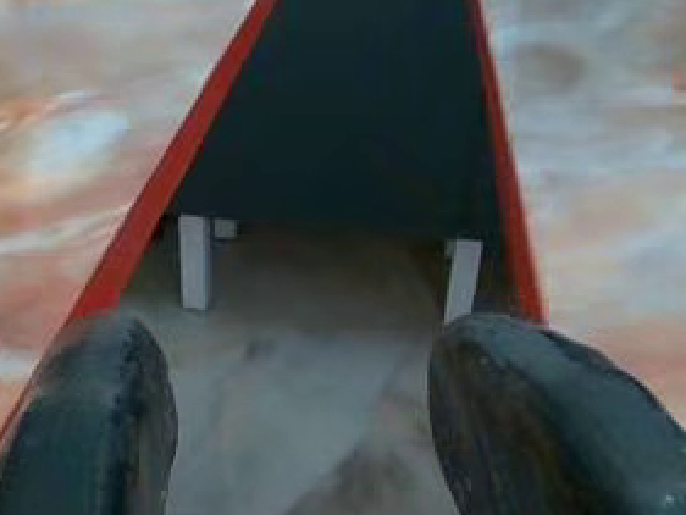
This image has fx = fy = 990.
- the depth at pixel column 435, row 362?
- 10.5cm from the camera.
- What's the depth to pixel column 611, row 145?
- About 31.3cm.
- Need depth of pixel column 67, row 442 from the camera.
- 6.9cm, roughly.
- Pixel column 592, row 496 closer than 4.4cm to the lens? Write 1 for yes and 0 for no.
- 0
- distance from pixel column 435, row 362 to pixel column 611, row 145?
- Looks like 22.4cm.
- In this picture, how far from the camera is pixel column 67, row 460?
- 6.7cm.
